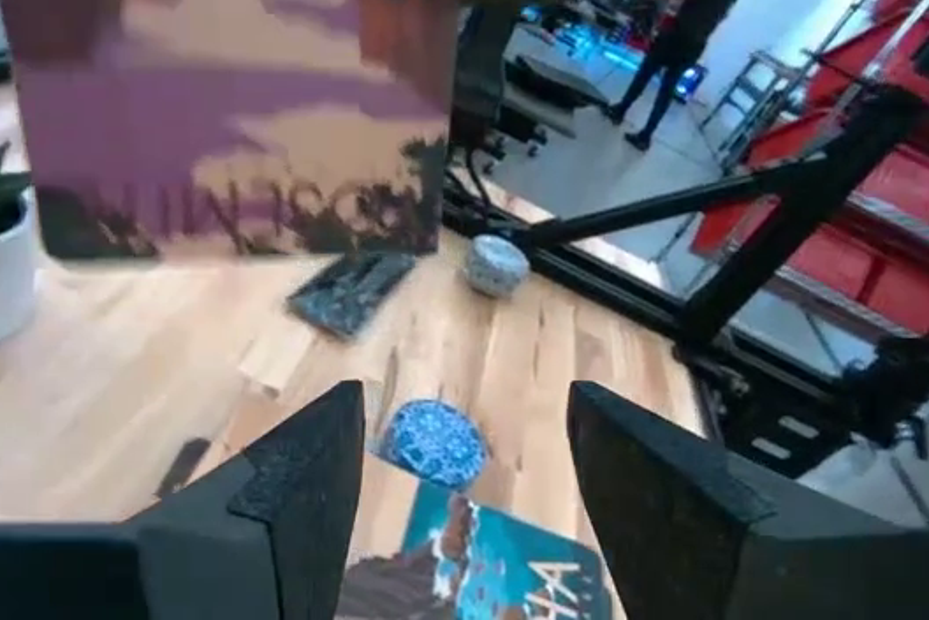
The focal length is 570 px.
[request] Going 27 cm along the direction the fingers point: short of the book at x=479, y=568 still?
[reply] no
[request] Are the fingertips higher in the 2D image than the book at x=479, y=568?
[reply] yes
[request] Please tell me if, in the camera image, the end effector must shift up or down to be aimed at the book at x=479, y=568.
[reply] down
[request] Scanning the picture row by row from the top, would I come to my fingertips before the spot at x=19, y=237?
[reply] no
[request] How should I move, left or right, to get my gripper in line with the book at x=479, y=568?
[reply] right
